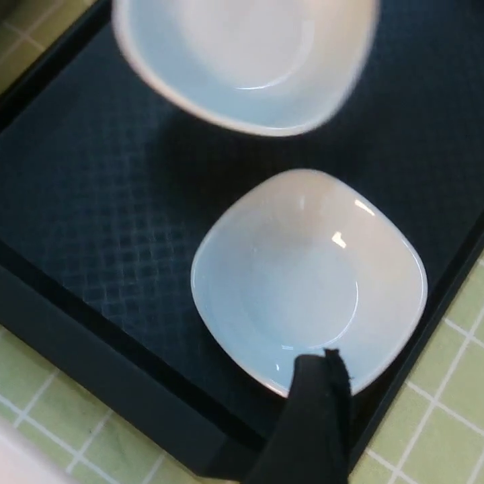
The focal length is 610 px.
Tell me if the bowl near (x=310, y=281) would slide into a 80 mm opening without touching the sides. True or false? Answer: false
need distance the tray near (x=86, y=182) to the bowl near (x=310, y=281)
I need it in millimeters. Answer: 155 mm
